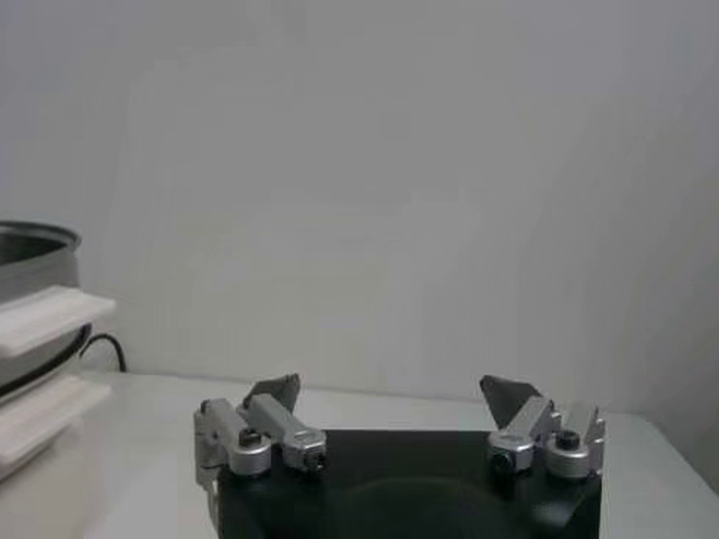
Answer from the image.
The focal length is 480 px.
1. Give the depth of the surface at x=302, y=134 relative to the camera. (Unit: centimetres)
54.5 centimetres
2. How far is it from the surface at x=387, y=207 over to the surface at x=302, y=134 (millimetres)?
127 millimetres
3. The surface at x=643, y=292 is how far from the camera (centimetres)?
53.7 centimetres
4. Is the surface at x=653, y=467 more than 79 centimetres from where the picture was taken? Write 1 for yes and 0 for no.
0
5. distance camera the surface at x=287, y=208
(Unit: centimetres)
56.6 centimetres
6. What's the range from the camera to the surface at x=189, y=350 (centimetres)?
62.3 centimetres
